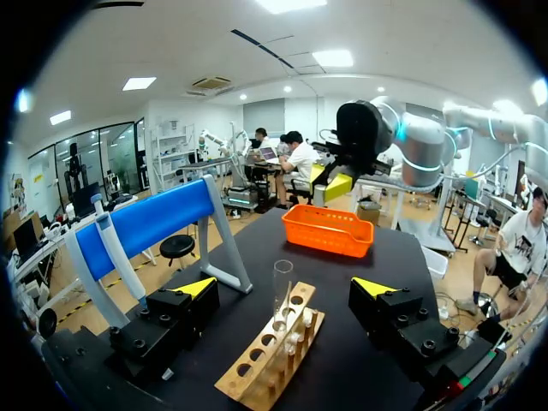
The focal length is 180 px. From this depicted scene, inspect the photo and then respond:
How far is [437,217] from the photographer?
174.0 centimetres

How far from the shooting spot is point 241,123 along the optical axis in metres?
5.882

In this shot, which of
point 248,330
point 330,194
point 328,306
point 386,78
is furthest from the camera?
point 386,78

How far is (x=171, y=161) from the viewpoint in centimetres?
382.5

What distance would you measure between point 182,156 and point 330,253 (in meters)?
4.976

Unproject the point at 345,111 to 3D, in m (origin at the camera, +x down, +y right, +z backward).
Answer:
(-0.152, 0.094, -0.229)

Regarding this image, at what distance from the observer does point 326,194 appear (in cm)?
21.9

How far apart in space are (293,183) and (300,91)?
3.391 metres

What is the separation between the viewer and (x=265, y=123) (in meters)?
5.623

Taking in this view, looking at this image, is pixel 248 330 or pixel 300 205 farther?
pixel 300 205

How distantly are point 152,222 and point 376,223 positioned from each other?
2.448m

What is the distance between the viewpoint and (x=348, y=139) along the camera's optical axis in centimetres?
25.8

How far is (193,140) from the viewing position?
14.390 feet

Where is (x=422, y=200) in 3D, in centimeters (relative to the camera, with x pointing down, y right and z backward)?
(-30.3, 330.0, -334.3)

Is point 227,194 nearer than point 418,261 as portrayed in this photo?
No

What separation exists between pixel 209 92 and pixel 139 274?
4.491 m

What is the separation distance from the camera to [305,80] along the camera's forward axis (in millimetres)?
3215

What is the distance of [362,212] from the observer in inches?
85.21

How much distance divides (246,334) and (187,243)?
1.202m

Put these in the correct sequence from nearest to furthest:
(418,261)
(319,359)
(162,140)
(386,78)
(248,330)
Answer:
(319,359), (248,330), (418,261), (386,78), (162,140)

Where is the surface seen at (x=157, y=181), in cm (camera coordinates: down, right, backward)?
(-82.3, -324.2, -385.7)

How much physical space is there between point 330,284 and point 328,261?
0.097 meters

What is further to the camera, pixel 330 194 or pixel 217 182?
pixel 217 182
